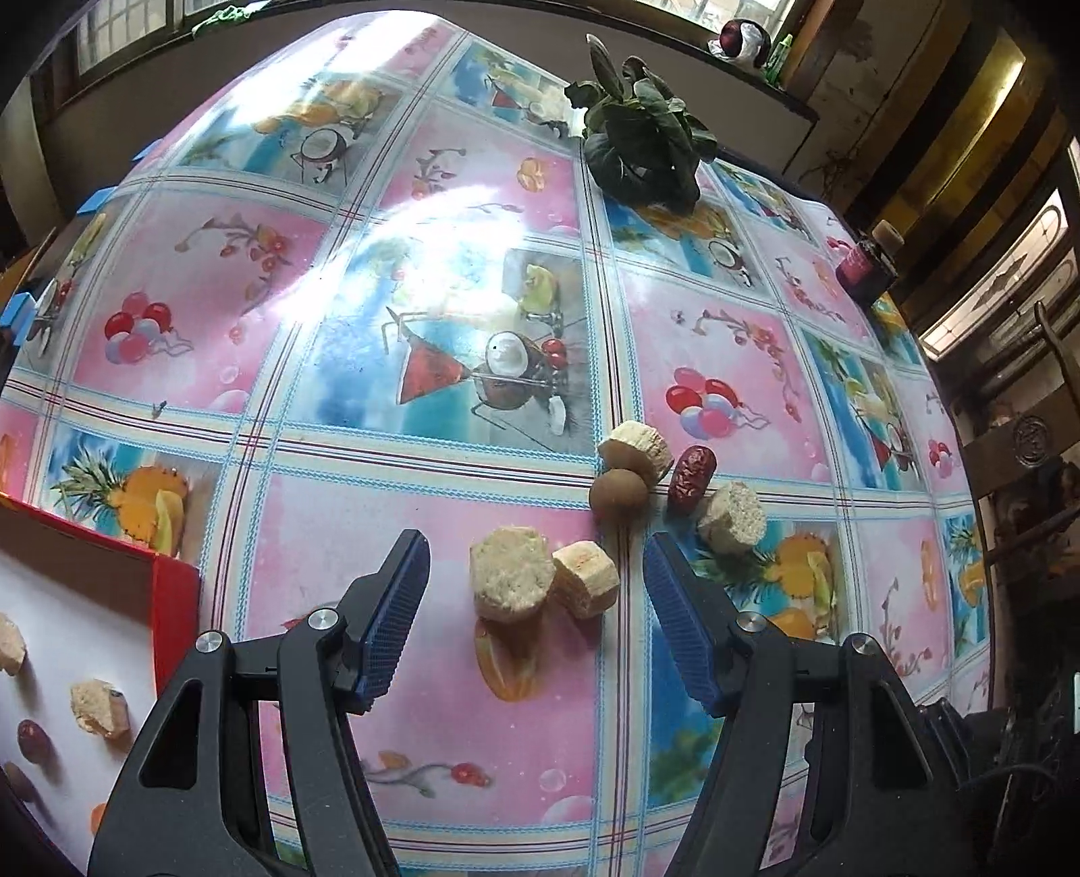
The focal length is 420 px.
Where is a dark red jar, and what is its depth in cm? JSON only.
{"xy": [865, 260], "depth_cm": 29.4}
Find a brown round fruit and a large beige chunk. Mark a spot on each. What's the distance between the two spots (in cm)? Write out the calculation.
Brown round fruit: at (618, 494), depth ≈ 14.4 cm
Large beige chunk: at (507, 574), depth ≈ 11.7 cm
Difference across the image ≈ 4.2 cm
Depth difference = 14.4 - 11.7 = 2.7 cm
Straight-line distance = √(difference across the image² + depth difference²) = √(4.2² + 2.7²) = 5.0 cm
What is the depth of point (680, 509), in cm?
16.2
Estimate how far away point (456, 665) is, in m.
0.124
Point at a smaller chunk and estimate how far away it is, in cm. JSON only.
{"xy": [586, 585], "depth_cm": 12.2}
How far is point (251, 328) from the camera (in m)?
0.161
